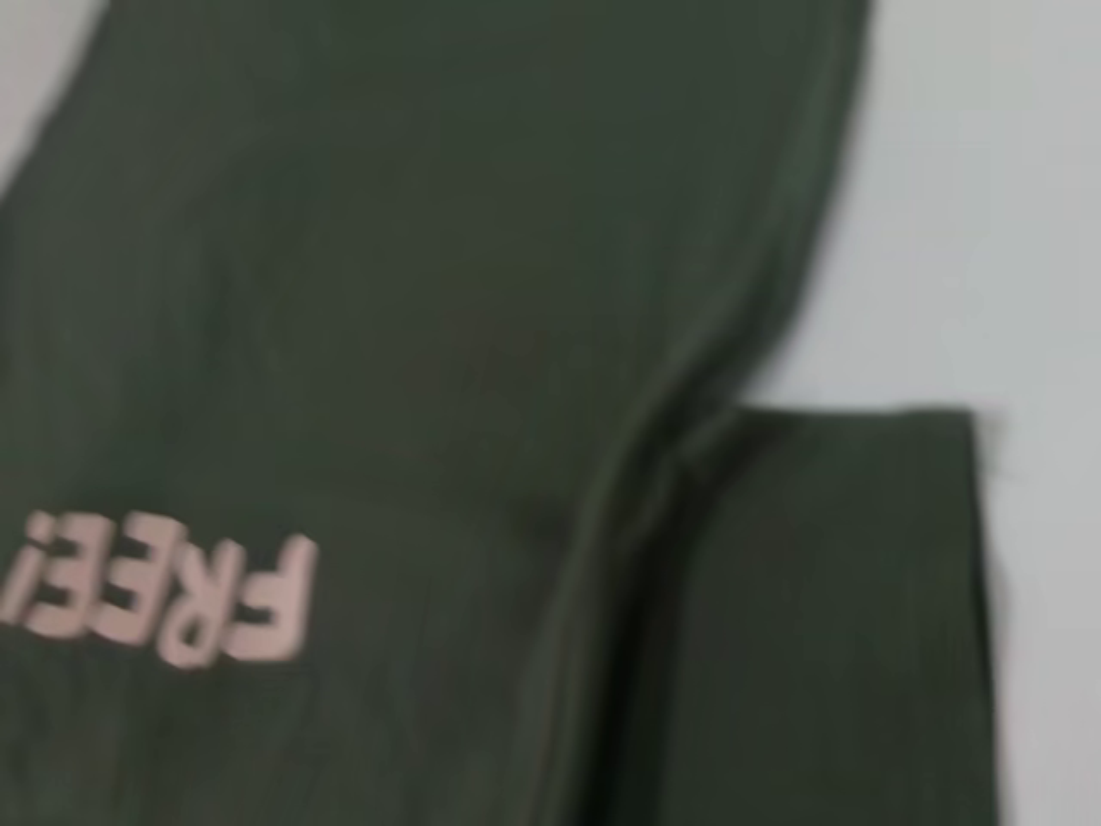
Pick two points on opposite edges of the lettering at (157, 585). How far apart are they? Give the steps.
Actual size ≈ 5.4 cm
Endpoints: (150, 642), (167, 517)
Size in pixels = sqrt((167 - 150)^2 + (642 - 517)^2) = 126 px
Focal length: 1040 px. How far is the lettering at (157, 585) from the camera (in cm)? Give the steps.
Depth = focal length * actual size / size in pixels = 1040 * 5.4 / 126 = 44.6 cm
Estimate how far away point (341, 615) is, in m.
0.38
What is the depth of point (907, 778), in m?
0.28
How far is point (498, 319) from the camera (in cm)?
41.6
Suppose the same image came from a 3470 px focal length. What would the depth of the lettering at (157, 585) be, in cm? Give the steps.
Depth = focal length * actual size / size in pixels = 3470 * 5.4 / 126 = 148.7 cm
